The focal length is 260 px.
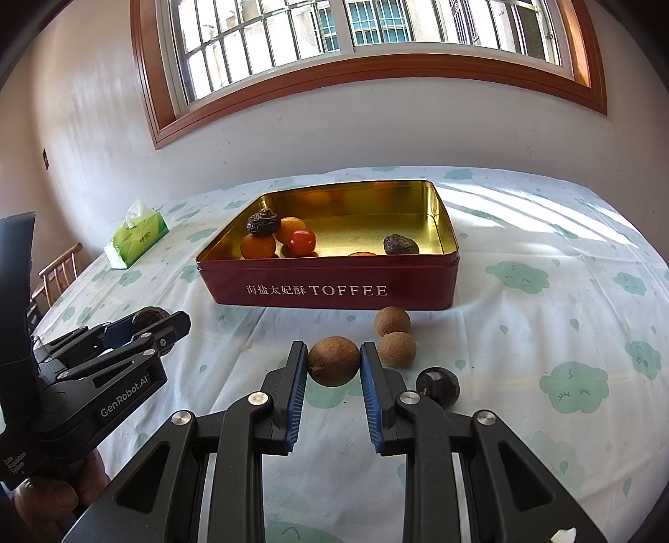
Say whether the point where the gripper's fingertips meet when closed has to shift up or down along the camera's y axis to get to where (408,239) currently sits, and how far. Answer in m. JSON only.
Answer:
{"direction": "up", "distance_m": 0.080}

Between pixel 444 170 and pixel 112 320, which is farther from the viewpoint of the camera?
pixel 444 170

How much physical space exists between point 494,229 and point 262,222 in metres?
0.276

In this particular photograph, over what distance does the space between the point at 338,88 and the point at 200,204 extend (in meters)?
0.467

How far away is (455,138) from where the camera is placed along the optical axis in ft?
1.696

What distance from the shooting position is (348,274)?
0.188 meters

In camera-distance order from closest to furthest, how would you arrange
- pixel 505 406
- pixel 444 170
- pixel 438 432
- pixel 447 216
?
pixel 438 432
pixel 505 406
pixel 447 216
pixel 444 170

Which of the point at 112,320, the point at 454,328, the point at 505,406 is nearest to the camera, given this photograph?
the point at 505,406

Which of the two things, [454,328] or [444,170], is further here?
[444,170]

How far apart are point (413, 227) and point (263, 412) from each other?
0.278 metres

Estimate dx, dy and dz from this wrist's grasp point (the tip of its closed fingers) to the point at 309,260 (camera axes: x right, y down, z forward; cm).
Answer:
(-1.8, -5.4, 5.8)

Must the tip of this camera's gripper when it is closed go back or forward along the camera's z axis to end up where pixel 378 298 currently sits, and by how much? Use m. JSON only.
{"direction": "forward", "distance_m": 0.067}

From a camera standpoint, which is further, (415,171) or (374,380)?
(415,171)

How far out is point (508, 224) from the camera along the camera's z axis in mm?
272

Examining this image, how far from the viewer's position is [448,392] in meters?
0.121

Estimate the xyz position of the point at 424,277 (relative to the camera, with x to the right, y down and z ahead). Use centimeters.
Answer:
(6.5, -0.5, 17.6)

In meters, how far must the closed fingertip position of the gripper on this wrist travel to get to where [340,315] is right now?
0.080

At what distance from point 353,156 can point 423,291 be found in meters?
0.566

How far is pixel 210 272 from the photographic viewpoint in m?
0.221

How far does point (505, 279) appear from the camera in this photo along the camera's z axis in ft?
0.659

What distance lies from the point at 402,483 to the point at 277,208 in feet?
1.161

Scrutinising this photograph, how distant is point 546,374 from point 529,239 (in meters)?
0.189

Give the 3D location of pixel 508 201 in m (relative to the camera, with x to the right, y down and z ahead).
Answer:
(0.281, -0.135, 0.327)

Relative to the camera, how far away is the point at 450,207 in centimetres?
33.0

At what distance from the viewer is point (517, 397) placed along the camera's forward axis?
0.120 m

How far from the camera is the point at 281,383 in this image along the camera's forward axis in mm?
88

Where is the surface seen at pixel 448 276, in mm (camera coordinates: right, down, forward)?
(83, -6, 172)
